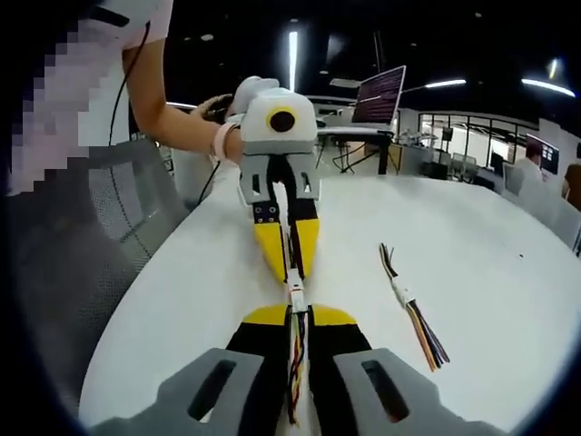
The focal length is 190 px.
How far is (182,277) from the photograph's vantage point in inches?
6.83

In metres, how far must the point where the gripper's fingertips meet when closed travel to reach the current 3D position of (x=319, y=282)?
0.05

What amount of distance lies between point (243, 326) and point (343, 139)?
0.59 m

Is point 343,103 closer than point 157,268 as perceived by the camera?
No

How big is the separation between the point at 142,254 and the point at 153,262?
1.79 inches

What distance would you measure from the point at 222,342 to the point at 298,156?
0.619 ft

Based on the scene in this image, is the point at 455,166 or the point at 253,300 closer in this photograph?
the point at 253,300

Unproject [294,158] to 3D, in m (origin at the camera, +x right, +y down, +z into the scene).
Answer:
(-0.003, -0.066, 0.196)

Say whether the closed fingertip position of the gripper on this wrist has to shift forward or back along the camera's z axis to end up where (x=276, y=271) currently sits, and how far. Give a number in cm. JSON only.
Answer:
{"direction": "forward", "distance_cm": 2.0}

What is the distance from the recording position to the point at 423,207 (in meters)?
0.35

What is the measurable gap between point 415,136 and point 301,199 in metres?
5.25

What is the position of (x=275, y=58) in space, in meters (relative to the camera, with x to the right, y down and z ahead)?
(-0.458, -3.394, 2.925)

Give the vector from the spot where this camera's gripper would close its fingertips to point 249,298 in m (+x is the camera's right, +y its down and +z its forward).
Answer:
(-0.054, 0.013, 0.029)

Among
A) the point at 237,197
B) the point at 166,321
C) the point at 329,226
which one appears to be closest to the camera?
the point at 166,321

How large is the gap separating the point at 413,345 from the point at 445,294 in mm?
76

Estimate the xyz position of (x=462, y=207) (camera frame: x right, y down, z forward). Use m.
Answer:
(0.431, -0.035, 0.362)

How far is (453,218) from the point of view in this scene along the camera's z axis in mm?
302

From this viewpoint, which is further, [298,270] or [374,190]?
[374,190]

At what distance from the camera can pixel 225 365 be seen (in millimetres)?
54

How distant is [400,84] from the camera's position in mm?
413

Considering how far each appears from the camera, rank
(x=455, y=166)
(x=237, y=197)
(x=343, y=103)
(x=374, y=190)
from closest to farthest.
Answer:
(x=237, y=197), (x=374, y=190), (x=455, y=166), (x=343, y=103)

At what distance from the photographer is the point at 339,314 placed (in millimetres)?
98

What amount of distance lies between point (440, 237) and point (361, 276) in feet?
0.57

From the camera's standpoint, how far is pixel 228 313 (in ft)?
0.46

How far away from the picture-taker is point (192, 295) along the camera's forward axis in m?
0.15

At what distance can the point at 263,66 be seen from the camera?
3.22 m

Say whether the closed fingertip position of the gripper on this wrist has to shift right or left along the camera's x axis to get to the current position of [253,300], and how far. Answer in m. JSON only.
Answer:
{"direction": "left", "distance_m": 0.050}
